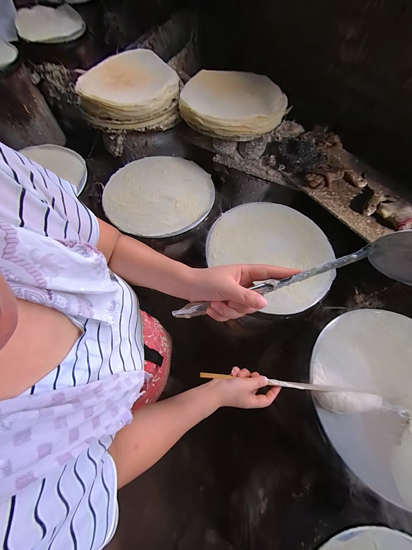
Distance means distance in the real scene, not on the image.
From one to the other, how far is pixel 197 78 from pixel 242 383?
1031 mm

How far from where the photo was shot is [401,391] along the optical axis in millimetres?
429

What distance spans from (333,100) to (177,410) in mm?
1368

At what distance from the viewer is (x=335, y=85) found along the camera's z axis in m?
0.92

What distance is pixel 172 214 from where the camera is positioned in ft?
2.12

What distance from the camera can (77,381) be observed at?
212 millimetres

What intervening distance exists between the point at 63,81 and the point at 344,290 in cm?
215.7

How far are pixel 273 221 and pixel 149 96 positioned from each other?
0.60 metres

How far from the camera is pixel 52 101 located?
1.35 metres

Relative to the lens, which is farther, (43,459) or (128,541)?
(128,541)

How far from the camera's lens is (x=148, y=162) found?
2.485 ft

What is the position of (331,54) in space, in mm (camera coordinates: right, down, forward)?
(551, -967, 889)

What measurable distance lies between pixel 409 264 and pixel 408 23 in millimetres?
985

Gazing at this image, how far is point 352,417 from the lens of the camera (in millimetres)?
418

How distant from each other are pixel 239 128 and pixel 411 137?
25.96 inches

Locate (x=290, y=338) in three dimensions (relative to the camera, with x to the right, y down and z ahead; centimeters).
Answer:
(30.6, 22.9, 73.0)

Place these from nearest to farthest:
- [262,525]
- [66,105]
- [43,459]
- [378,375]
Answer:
[43,459] < [378,375] < [262,525] < [66,105]

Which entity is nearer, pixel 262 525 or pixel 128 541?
pixel 262 525

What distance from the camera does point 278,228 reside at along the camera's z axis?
2.068ft

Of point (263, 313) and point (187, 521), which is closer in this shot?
point (263, 313)

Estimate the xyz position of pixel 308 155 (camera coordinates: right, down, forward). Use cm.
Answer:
(35.7, -41.6, 70.4)

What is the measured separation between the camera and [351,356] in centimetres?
46.5

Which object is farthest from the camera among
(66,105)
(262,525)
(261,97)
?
(66,105)
